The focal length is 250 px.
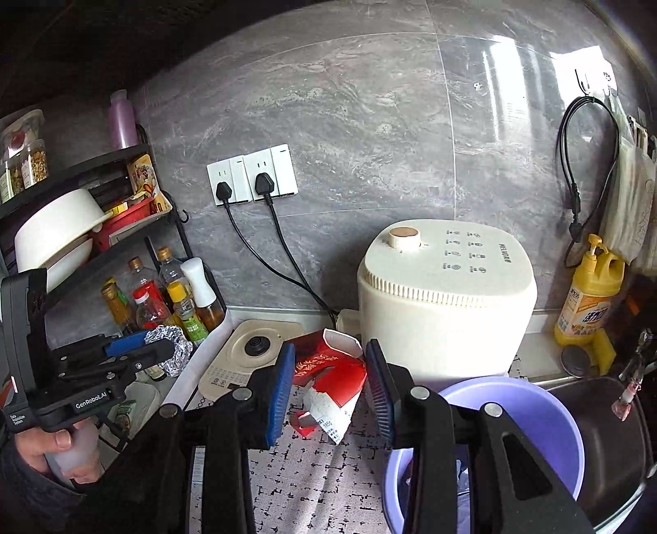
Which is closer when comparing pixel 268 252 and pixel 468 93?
pixel 468 93

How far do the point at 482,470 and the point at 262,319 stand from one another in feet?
1.864

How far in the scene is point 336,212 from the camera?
0.416 m

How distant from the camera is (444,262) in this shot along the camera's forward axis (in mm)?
236

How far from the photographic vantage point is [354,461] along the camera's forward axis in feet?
0.975

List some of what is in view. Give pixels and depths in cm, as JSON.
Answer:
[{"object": "torn red-and-white carton", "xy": [331, 374], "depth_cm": 13.3}]

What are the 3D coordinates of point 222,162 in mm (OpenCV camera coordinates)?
(-194, -220, 399)

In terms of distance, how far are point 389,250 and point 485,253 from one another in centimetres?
11.1

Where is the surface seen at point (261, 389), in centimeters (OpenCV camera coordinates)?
(-2.4, 3.9, 8.3)

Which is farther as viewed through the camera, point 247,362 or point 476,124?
point 247,362

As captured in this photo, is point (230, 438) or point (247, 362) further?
point (247, 362)

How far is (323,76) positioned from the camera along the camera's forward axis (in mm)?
294

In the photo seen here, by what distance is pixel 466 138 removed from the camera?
296mm

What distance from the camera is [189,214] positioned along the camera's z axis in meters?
0.486

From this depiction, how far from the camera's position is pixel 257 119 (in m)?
0.352

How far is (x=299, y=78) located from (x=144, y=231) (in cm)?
39.2

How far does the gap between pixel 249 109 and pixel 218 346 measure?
1.651 feet

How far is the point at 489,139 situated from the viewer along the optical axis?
0.930 ft
